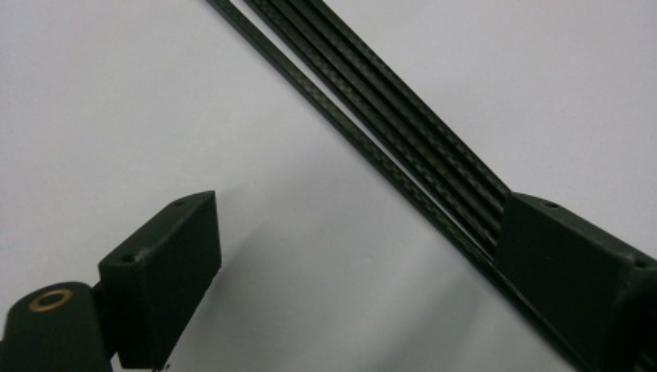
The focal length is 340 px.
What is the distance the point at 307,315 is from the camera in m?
0.104

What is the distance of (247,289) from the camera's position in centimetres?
10.5

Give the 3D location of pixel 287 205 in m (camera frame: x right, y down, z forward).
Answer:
(-0.013, 0.007, 0.115)

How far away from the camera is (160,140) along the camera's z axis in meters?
0.121

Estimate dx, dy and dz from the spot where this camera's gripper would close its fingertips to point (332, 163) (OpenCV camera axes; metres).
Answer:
(-0.009, -0.015, 0.009)

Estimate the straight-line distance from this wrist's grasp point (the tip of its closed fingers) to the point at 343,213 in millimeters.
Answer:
7

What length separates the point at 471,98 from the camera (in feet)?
0.442

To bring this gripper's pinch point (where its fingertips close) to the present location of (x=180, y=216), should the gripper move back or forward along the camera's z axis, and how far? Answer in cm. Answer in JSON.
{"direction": "back", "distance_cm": 3.7}

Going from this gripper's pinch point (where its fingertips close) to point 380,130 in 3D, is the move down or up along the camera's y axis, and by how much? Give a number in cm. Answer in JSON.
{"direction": "up", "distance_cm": 2.7}

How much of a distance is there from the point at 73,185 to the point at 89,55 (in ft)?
0.187

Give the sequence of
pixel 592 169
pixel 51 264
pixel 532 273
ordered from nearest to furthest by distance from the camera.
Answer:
pixel 532 273 < pixel 51 264 < pixel 592 169

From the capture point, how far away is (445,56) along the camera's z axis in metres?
0.142

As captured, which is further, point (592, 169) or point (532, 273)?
point (592, 169)

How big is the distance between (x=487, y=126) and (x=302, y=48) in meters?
0.080

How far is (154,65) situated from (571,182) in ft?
0.547

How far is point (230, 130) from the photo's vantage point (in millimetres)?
124

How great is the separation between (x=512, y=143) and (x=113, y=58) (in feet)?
0.528

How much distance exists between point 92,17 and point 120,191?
0.275ft

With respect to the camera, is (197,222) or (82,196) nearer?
(197,222)

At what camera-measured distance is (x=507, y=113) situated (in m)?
0.133

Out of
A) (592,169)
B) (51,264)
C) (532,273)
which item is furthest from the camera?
(592,169)

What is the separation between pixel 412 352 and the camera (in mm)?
102

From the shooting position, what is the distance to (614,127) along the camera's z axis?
0.436 feet

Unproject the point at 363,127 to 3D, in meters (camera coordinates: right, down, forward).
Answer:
(0.014, -0.022, 0.128)

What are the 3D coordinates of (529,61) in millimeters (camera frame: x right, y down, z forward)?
(87, -54, 144)

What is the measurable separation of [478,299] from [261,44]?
12.5 cm

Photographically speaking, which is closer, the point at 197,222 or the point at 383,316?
the point at 197,222
